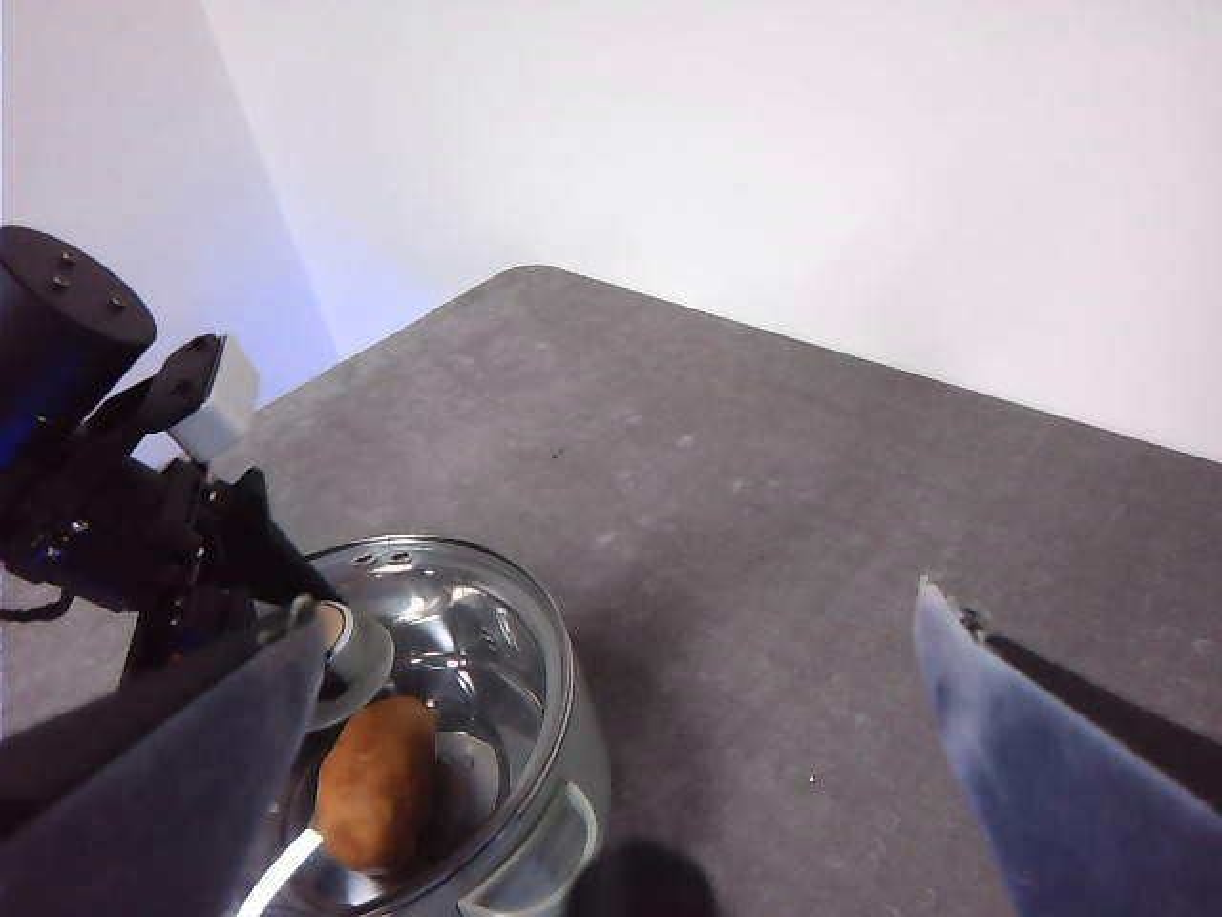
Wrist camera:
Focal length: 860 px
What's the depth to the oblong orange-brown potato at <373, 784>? 44.2 cm.
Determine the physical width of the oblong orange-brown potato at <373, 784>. 6.0 cm.
